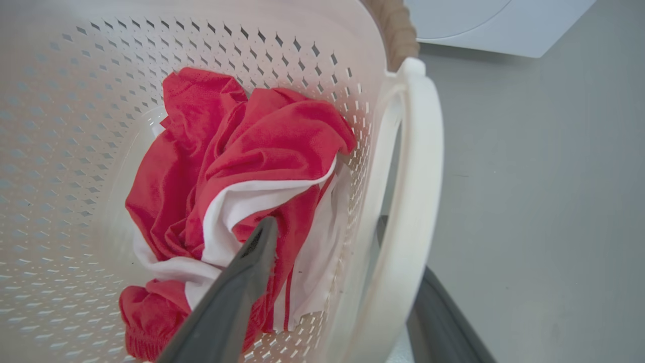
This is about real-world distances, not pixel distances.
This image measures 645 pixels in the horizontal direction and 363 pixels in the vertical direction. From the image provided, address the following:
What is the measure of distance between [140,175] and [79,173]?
89 millimetres

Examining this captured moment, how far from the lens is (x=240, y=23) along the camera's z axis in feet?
0.51

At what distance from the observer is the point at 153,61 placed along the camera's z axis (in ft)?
0.66

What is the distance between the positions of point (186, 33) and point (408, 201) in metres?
0.20

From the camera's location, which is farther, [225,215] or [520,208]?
[520,208]

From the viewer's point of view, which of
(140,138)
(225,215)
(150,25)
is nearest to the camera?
(225,215)

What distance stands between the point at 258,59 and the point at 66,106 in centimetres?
16.9

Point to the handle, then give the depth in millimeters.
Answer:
(418,176), 58 millimeters

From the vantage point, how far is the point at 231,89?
7.54 inches

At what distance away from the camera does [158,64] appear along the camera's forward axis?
204mm

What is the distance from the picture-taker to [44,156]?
0.19 m

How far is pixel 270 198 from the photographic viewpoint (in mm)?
127

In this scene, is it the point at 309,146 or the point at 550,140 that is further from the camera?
the point at 550,140

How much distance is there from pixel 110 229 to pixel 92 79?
130 mm

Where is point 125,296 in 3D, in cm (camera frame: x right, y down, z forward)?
(-11.8, 5.7, 14.5)

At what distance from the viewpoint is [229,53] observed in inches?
6.92

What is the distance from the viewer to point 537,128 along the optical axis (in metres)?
0.22

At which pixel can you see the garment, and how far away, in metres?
[242,151], 0.129 metres

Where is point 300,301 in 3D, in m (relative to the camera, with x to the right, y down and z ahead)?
(-0.014, 0.065, 0.160)
